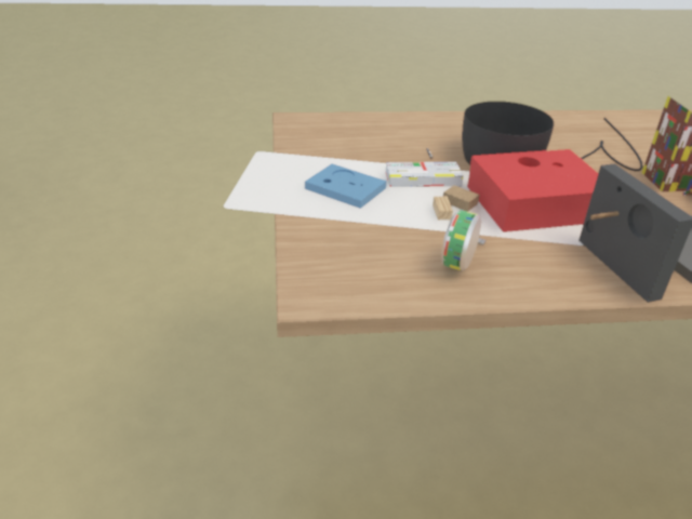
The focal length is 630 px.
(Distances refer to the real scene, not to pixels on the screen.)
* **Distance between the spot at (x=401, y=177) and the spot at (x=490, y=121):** 0.284 metres
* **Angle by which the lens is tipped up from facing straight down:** 55°
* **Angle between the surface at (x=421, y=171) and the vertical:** 89°
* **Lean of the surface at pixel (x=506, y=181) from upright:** 90°
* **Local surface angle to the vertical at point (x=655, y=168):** 0°
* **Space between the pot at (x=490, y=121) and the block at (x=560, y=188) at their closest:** 0.011 metres
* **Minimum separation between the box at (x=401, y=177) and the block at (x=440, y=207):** 0.067 metres
